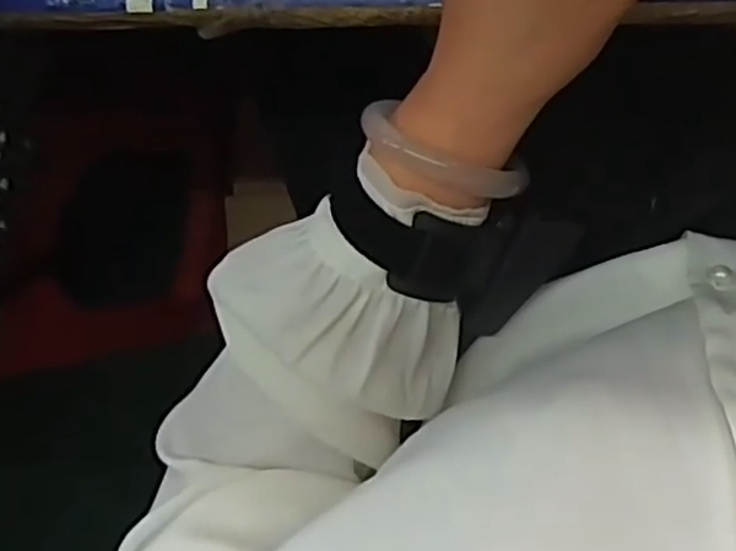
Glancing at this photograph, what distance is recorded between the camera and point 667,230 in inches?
12.73

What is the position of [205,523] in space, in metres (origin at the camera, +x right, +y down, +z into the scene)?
(-0.055, 0.087, 0.302)

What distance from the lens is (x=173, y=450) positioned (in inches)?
13.70

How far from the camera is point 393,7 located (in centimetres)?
30.7

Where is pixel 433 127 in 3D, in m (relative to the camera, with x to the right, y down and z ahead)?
(0.026, -0.056, 0.274)

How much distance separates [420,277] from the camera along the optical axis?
29.7cm

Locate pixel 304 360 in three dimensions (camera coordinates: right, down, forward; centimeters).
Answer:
(-2.1, 3.0, 30.3)

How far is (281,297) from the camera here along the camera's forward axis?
303 mm

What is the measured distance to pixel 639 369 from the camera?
23.9 centimetres

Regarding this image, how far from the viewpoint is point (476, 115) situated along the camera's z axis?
0.867 feet

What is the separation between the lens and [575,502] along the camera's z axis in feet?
0.672

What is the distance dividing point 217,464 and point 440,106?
0.170m

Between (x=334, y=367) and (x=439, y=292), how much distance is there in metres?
0.049

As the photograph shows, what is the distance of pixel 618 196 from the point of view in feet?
1.036
